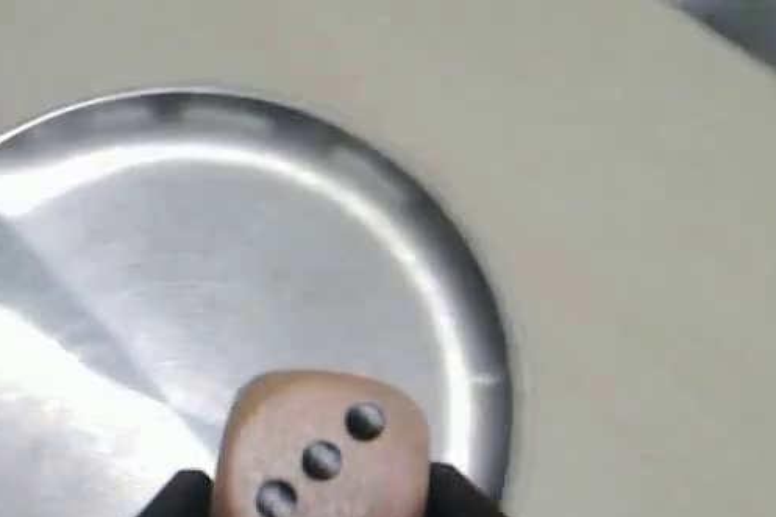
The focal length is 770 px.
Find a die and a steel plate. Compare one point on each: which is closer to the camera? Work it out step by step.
Die: at (322, 486), depth ~ 10.4 cm
Steel plate: at (27, 392), depth ~ 28.7 cm
Compare the depths: 10.4 < 28.7
Answer: die
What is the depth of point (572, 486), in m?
0.289
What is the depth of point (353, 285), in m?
0.305
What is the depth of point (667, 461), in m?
0.293
